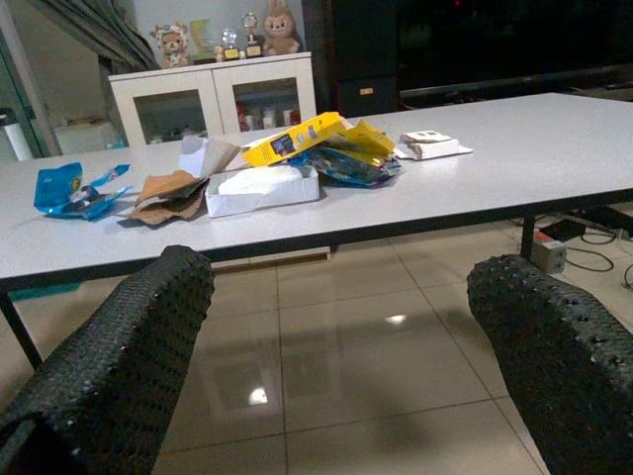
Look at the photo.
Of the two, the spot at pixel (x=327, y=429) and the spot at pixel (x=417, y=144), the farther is the spot at pixel (x=327, y=429).
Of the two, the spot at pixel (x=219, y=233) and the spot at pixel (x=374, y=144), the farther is the spot at pixel (x=374, y=144).
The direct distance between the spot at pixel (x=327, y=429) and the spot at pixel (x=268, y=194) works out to 0.78 metres.
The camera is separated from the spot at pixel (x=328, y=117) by 0.48 metres.
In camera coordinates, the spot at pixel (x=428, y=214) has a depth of 0.44 metres.
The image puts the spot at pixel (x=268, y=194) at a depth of 0.50 metres.
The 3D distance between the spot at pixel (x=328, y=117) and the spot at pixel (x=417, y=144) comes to 0.22 metres.
